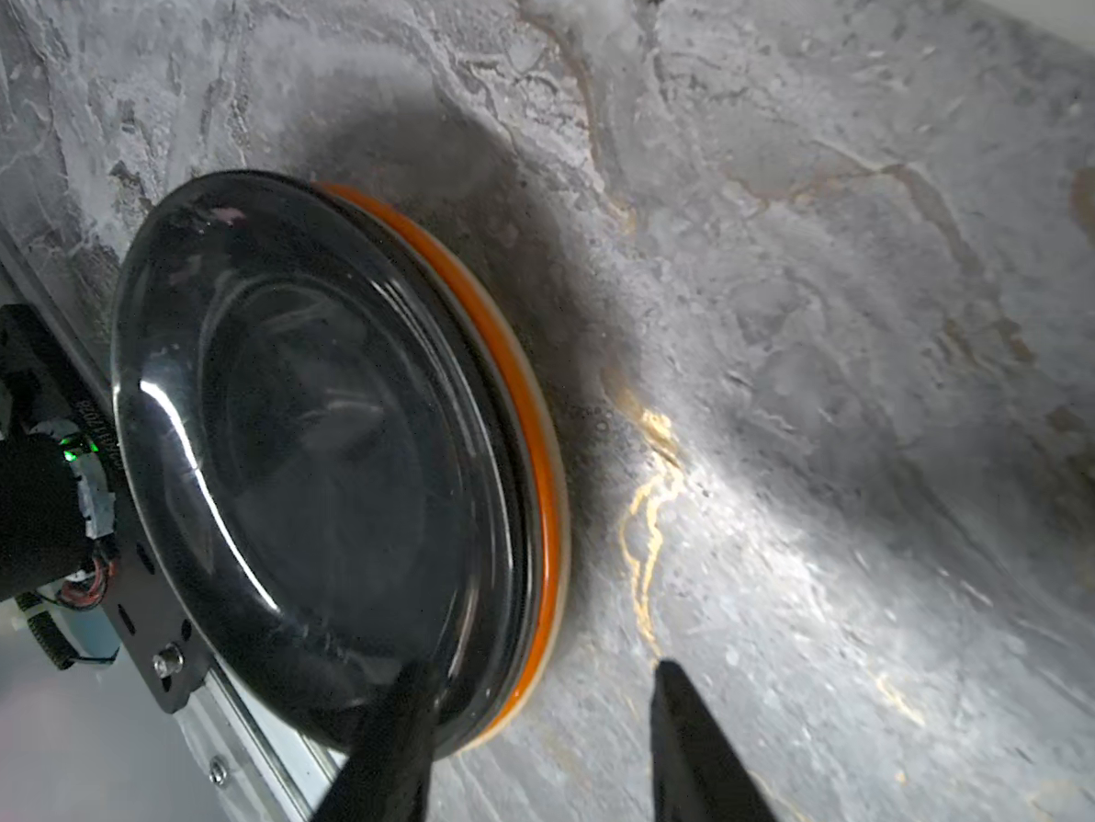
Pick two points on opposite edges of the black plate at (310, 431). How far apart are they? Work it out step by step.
True size ~ 14.2 cm
Edges: (243, 170), (445, 756)
Size in the image = sqrt((445 - 243)**2 + (756 - 170)**2) = 620 px
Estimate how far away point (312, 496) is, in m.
0.175
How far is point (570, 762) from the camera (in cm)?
17.1
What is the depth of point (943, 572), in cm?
11.7
